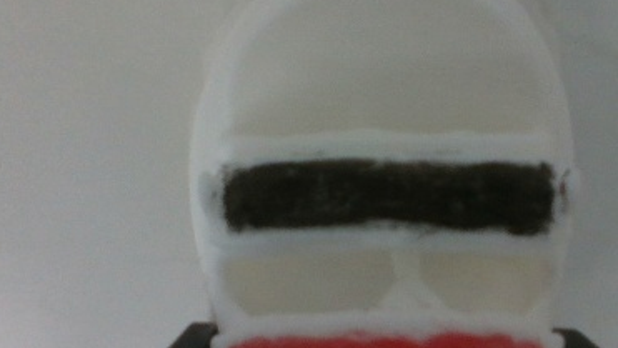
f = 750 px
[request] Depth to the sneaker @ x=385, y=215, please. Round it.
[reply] ~9cm
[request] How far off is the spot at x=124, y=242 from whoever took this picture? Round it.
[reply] ~13cm
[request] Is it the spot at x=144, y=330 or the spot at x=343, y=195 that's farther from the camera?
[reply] the spot at x=144, y=330
